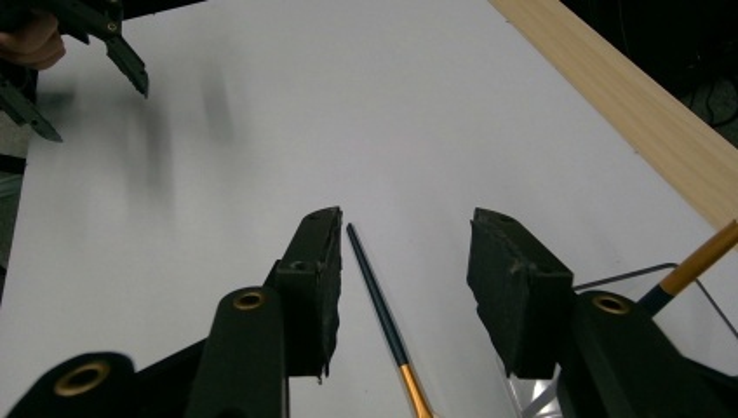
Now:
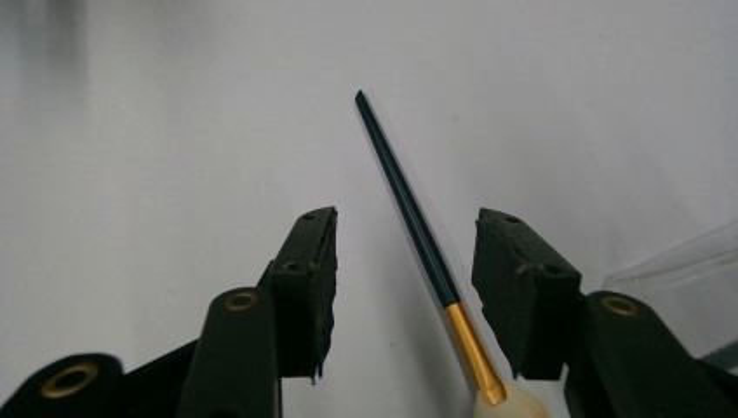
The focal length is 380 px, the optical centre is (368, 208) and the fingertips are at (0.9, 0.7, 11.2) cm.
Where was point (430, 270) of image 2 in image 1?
[387, 336]
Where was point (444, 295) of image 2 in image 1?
[398, 357]
